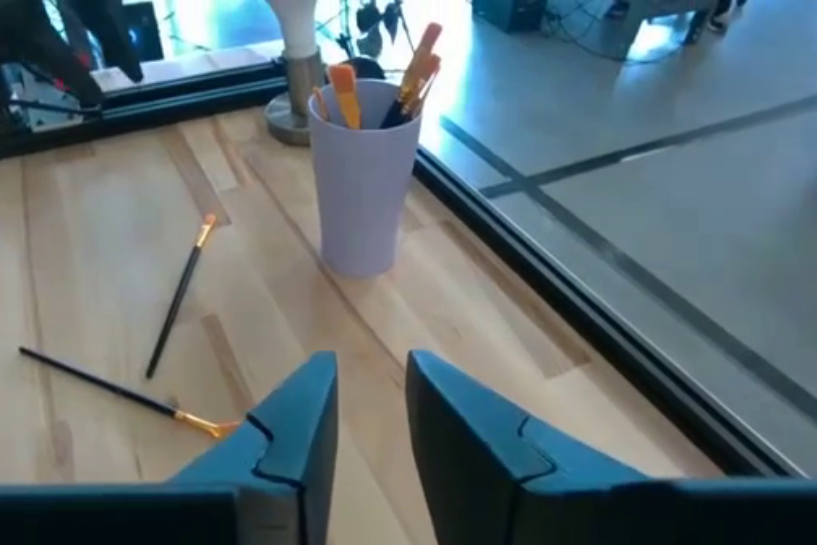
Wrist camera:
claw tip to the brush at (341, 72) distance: 22.3 centimetres.
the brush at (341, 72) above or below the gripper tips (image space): Above.
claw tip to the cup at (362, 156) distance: 24.8 centimetres.
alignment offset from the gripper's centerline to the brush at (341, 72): 0.6 centimetres left; 6.5 centimetres up.
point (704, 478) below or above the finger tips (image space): Below.
